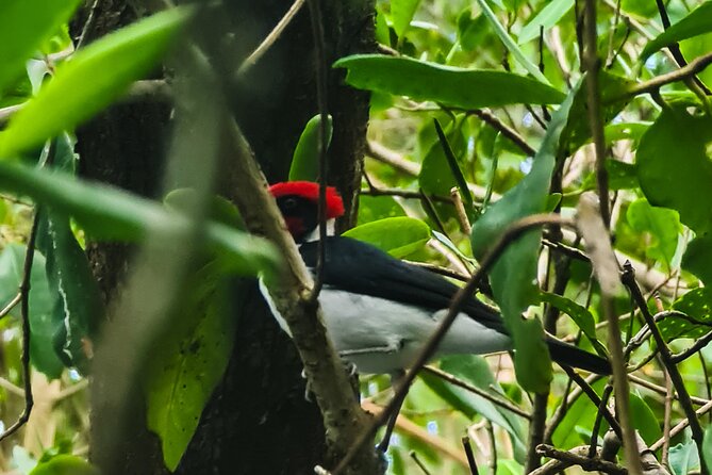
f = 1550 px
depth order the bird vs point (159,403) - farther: the bird
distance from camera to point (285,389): 22.8 in
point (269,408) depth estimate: 22.7 in
